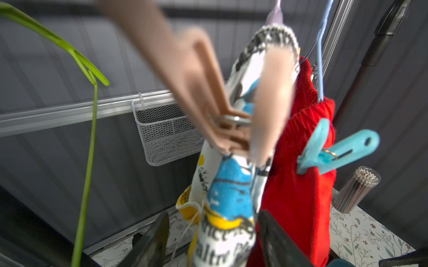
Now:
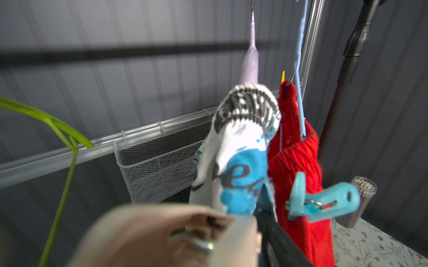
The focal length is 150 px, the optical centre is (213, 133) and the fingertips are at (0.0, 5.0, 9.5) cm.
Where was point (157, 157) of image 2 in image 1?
[171, 120]
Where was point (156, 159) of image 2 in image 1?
[170, 121]
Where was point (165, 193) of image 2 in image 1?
[176, 155]
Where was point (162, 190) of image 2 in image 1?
[173, 152]
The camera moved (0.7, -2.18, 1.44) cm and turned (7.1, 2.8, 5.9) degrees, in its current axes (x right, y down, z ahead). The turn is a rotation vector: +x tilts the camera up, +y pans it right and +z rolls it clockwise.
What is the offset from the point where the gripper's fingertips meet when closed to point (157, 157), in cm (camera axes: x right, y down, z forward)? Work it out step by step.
Same point in image 1: (171, 120)
Lens distortion: small, but non-square pixels can throw off triangulation
Depth ≈ 28.9 cm
Right of the camera ≈ -11.0 cm
Down from the camera ≈ 4.4 cm
From the fingertips = (right, down, depth) - fingertips = (-11.0, 4.4, 28.9) - (0.0, 5.0, 9.5) = (-11.0, -0.6, 19.4) cm
Would closing now pinch that exact spot? no
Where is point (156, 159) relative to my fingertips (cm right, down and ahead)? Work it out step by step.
Same point in image 1: (170, 121)
Lens distortion: small, but non-square pixels can throw off triangulation
Depth ≈ 29.2 cm
Right of the camera ≈ -11.2 cm
Down from the camera ≈ 4.9 cm
From the fingertips = (right, down, depth) - fingertips = (-11.2, 4.9, 29.2) - (0.0, 5.0, 9.5) = (-11.2, -0.1, 19.7) cm
Would closing now pinch that exact spot? no
